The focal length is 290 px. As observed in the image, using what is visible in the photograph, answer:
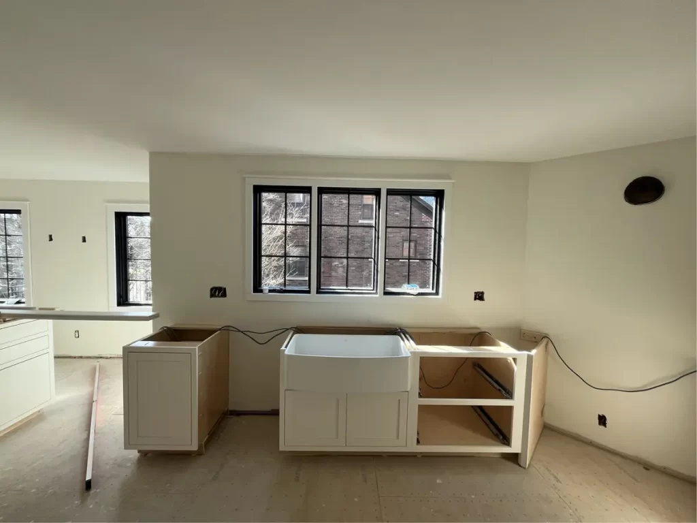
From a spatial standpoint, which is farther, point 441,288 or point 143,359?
point 441,288

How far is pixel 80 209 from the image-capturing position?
366cm

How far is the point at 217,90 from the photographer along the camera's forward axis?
4.75 ft

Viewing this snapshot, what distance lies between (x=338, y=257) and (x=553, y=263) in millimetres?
1842

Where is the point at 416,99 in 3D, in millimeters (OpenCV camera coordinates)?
(342, -820, 1479)

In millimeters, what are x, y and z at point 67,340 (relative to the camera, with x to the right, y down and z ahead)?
(-3604, 1009, 3760)

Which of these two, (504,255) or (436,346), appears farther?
(504,255)

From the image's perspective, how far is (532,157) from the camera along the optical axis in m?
2.43

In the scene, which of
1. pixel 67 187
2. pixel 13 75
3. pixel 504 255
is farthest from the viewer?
pixel 67 187

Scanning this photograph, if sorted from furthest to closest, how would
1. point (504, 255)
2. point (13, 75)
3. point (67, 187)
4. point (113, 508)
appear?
point (67, 187), point (504, 255), point (113, 508), point (13, 75)

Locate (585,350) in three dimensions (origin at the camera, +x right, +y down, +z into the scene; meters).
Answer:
(1.88, 0.71, 2.33)

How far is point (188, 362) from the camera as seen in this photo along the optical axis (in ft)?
6.54

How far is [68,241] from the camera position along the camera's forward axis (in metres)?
3.67

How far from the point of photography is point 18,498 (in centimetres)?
170

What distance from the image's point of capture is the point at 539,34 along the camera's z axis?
3.32 ft

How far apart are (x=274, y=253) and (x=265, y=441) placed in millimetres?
1524

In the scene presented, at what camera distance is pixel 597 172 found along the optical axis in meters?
2.25

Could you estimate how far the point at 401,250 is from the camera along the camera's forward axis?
8.91ft

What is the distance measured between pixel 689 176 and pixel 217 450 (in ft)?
12.2

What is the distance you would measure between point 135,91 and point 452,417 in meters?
3.01

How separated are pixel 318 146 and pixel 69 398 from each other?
335 cm

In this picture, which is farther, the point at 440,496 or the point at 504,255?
the point at 504,255

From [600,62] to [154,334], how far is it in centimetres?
314
